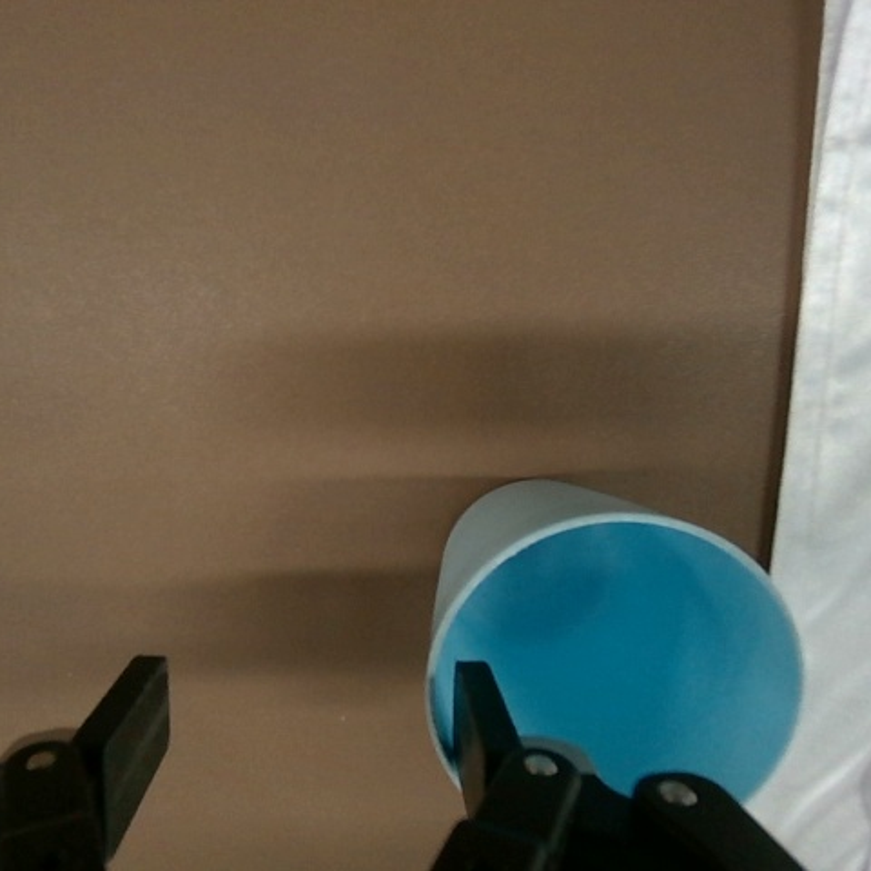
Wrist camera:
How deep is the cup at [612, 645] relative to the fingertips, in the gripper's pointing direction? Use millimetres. The cup at [612, 645]: 45mm.
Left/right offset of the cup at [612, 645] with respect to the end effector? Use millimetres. Looks like 87mm to the right.
